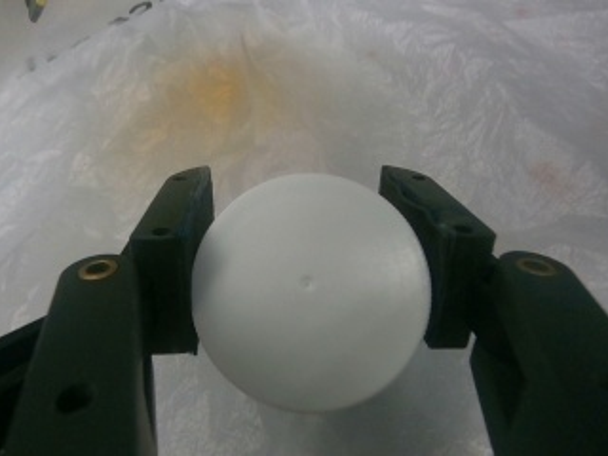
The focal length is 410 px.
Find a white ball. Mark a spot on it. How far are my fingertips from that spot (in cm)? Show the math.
Where the fingertips would meet: at (292, 210), depth ≈ 10.8 cm
White ball: at (310, 278), depth ≈ 8.2 cm
Ahead = object depth - fingertip depth = 8.2 - 10.8 = -2.6 cm
Right of the fingertips ≈ 0.3 cm
Down from the fingertips ≈ 1.4 cm
Straight-line distance = sqrt(ahead^2 + right^2 + down^2) = sqrt((-2.6)^2 + 0.3^2 + 1.4^2) = 3.0 cm
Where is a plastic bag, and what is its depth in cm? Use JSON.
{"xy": [500, 95], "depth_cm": 16.9}
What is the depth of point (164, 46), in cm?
22.7
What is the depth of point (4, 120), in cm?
21.5
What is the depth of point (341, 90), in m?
0.19
